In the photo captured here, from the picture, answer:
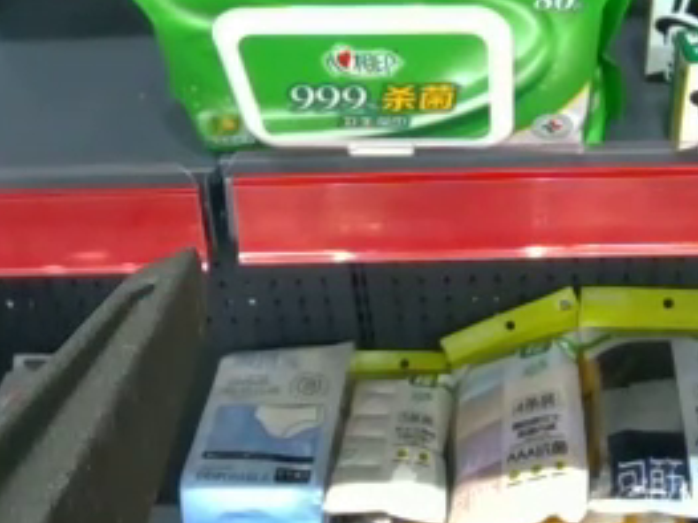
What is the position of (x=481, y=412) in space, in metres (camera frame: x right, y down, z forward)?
(0.116, 0.133, 0.752)

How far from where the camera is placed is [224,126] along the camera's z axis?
1.279 ft

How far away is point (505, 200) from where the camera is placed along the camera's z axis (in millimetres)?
378

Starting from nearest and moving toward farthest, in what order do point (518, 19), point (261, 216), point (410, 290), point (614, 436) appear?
point (518, 19)
point (261, 216)
point (614, 436)
point (410, 290)

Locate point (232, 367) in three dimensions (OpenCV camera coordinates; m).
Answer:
(-0.107, 0.100, 0.834)

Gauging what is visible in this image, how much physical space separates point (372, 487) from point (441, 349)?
0.614 ft

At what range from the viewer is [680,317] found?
73.6 centimetres

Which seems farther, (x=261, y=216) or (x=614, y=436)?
(x=614, y=436)

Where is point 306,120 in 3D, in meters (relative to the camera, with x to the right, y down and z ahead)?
(-0.017, -0.058, 0.371)

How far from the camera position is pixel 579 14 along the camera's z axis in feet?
1.030

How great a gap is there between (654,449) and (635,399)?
0.178 feet

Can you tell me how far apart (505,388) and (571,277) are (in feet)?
0.415

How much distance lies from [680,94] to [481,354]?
471 millimetres

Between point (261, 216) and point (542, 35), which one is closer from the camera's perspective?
point (542, 35)

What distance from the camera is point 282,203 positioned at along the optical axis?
0.392 m

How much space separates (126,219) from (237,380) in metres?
0.433

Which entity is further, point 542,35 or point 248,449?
point 248,449

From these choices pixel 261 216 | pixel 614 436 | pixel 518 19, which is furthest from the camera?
pixel 614 436

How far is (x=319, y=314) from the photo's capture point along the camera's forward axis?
85.8 centimetres

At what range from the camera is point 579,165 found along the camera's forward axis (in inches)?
14.61

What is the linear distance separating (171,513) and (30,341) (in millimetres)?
255

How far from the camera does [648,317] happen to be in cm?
73.8

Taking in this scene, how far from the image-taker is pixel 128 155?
0.417 metres
